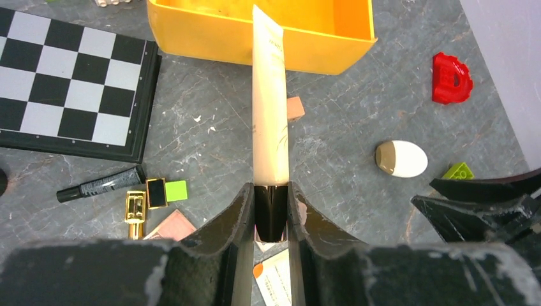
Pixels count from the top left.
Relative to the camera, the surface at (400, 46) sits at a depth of 52cm.
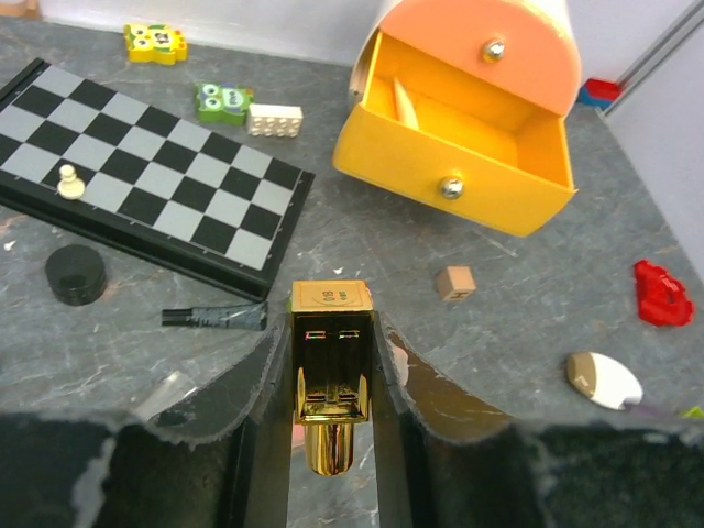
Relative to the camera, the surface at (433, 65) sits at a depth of 53cm.
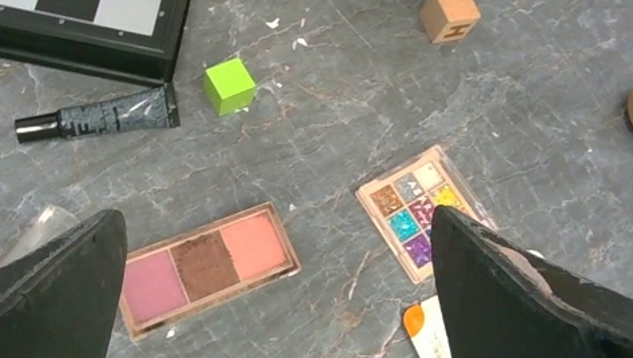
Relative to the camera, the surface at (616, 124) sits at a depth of 47cm.
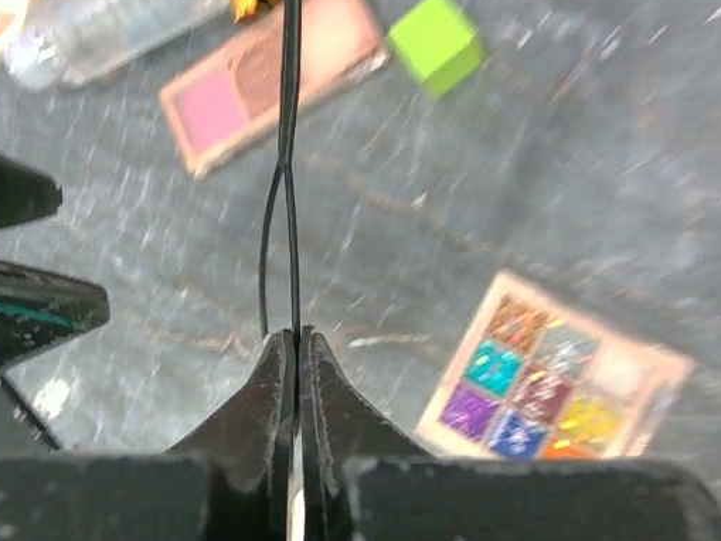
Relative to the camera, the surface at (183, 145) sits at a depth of 28cm.
